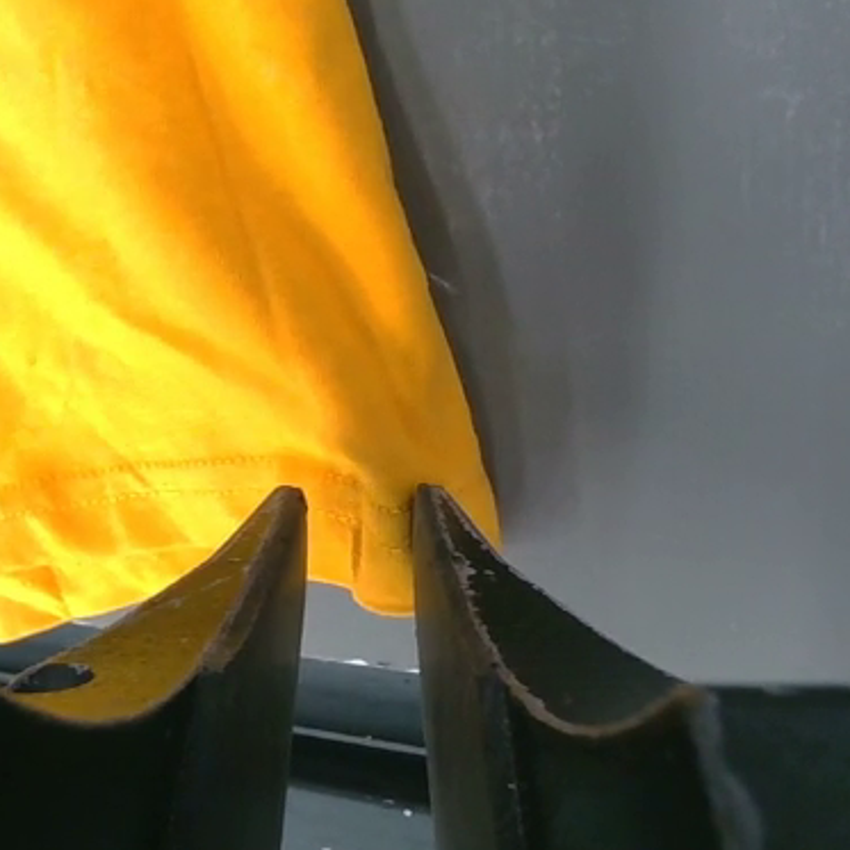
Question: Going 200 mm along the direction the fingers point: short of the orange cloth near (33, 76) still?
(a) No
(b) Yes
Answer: a

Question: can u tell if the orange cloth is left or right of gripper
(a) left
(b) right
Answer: a

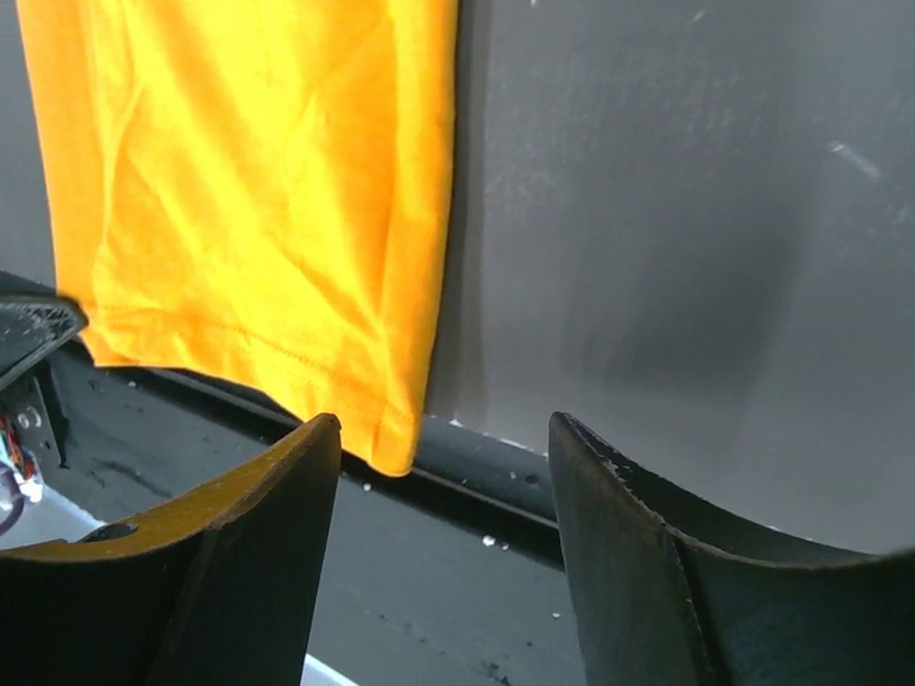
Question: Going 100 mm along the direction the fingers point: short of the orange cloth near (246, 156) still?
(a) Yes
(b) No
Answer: b

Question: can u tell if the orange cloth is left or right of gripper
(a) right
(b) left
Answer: b

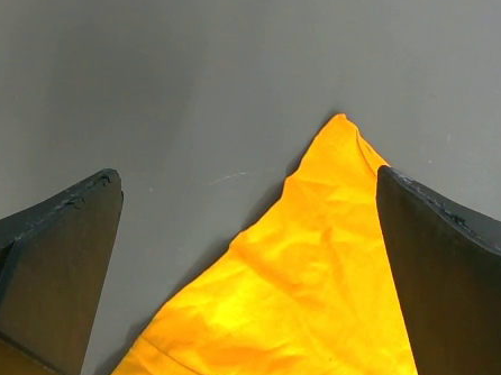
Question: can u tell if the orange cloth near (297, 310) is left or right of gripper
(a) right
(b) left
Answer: a

